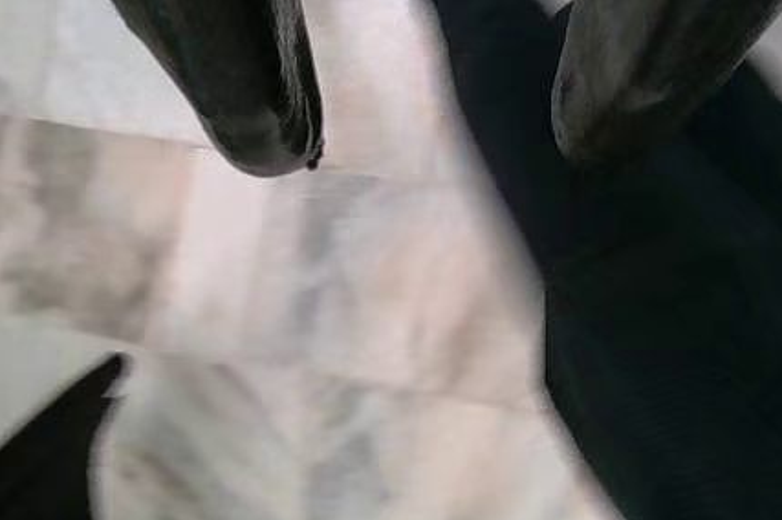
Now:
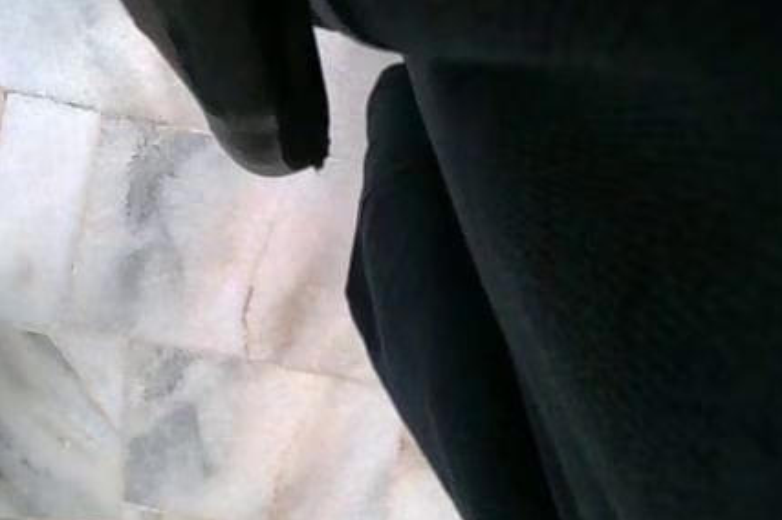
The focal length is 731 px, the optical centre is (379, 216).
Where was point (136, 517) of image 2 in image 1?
out of view
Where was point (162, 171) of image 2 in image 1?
[333, 212]
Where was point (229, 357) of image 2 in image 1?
[401, 389]
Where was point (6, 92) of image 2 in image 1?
[192, 147]
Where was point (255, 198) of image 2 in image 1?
[421, 236]
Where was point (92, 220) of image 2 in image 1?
[270, 261]
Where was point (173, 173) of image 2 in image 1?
[343, 213]
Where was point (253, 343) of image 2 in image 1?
[424, 374]
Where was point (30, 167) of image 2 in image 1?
[214, 214]
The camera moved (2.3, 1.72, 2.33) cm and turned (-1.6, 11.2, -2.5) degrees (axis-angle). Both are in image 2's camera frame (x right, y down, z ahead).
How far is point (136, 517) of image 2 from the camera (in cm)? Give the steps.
In image 1: out of view, so can't triangulate
Depth by eye ≈ 99.9 cm
